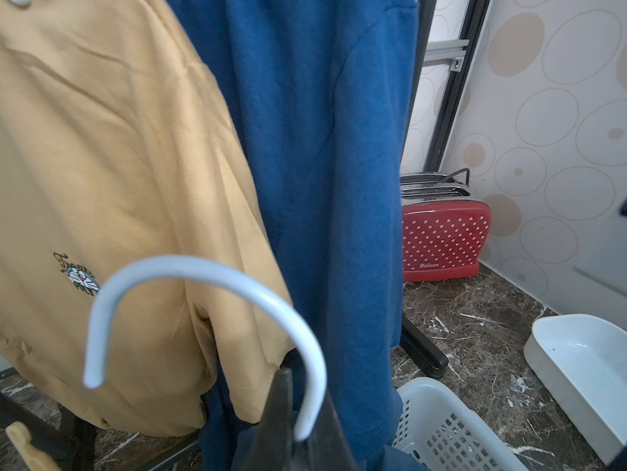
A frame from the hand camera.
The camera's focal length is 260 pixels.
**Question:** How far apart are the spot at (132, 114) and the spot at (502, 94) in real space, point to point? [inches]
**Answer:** Somewhere around 30.4 inches.

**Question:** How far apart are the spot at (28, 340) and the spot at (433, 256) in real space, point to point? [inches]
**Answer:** Somewhere around 26.7 inches.

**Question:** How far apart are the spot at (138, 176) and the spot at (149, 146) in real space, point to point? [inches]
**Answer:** Somewhere around 1.3 inches.

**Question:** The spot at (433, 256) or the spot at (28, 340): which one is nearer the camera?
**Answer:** Closer: the spot at (28, 340)

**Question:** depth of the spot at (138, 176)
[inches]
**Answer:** Estimated at 5.7 inches.

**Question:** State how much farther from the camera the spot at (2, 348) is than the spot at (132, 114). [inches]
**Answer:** By about 7.2 inches.

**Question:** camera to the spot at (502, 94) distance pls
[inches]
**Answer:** It's 25.0 inches away.

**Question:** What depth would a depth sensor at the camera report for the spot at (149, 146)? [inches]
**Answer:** 4.8 inches.

